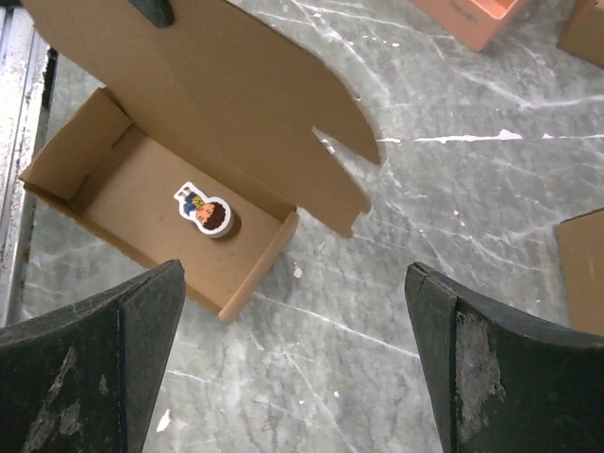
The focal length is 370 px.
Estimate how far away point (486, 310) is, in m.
0.088
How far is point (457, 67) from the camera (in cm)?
35.3
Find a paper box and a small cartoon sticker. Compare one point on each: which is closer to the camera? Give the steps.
Paper box: at (581, 40), depth ≈ 34.1 cm
Small cartoon sticker: at (210, 212), depth ≈ 29.4 cm
Compare the depths: 29.4 < 34.1
Answer: small cartoon sticker
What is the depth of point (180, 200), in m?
0.307
